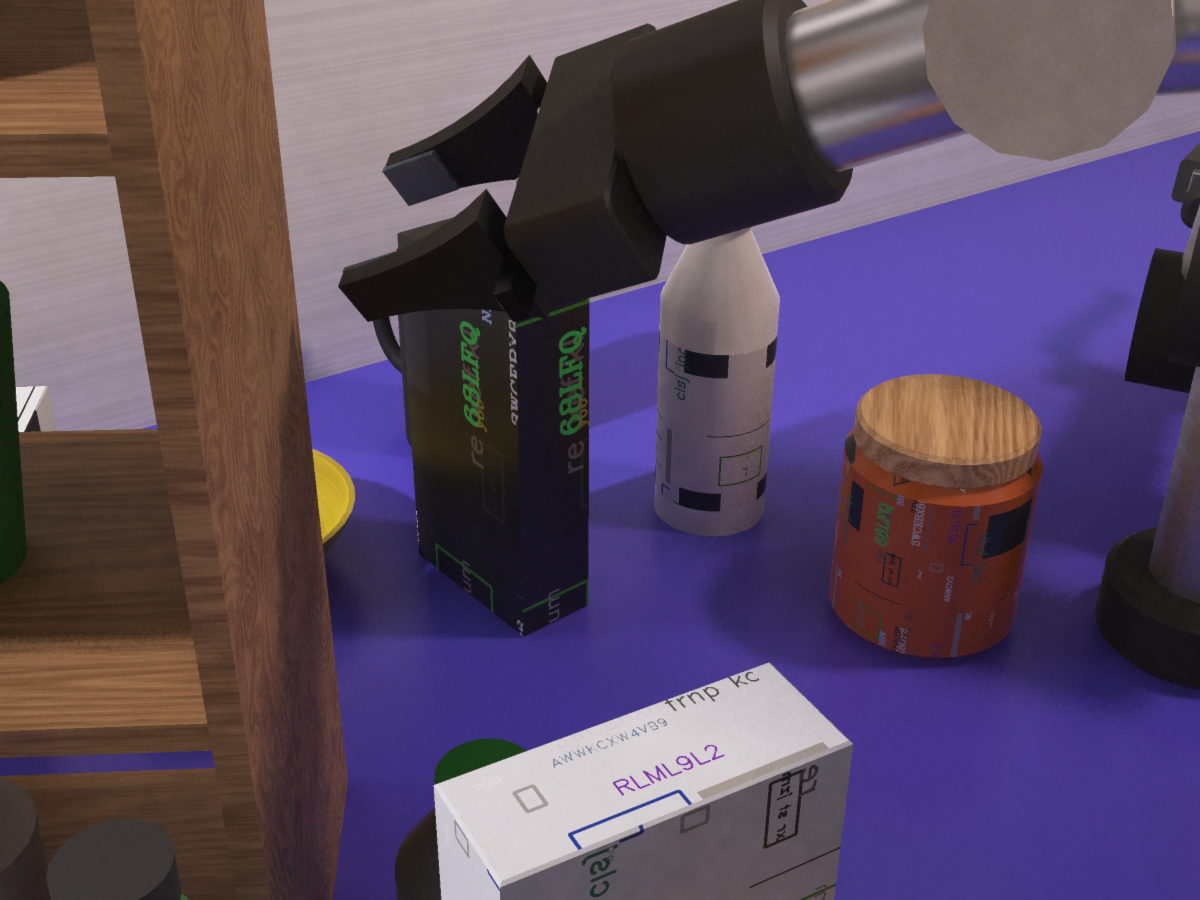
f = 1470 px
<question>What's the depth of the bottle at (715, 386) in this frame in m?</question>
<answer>0.700</answer>
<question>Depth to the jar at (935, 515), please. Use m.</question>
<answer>0.615</answer>
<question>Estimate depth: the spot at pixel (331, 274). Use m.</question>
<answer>0.864</answer>
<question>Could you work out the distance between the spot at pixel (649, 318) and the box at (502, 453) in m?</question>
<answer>0.351</answer>
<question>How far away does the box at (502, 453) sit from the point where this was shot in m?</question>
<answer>0.632</answer>
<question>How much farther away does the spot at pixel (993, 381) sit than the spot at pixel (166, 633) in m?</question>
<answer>0.483</answer>
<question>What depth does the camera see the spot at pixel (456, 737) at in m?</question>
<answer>0.614</answer>
